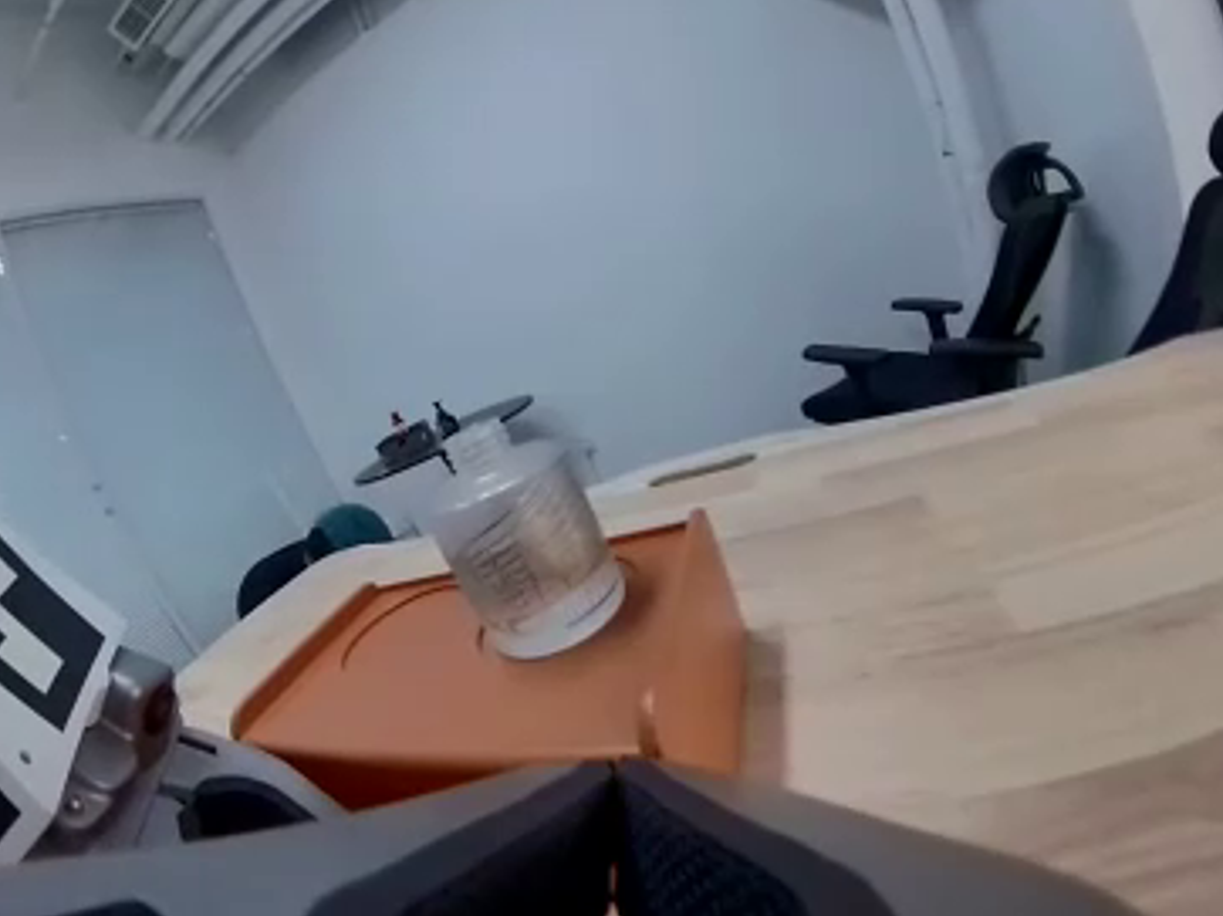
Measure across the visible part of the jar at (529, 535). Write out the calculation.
Actual size ≈ 6.2 cm
Edge pixels: (454, 574), (589, 504)
Size in the image = √((589 - 454)² + (574 - 504)²) = 152 px
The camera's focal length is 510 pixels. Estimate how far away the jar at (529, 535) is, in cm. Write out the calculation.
Distance from the camera = focal length × actual size / size in the image = 510 × 6.2 / 152 = 20.8 cm
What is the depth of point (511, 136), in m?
1.774
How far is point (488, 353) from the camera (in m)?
2.165
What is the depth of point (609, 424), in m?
2.188
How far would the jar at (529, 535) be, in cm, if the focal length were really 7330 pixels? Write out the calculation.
Distance from the camera = focal length × actual size / size in the image = 7330 × 6.2 / 152 = 299.0 cm
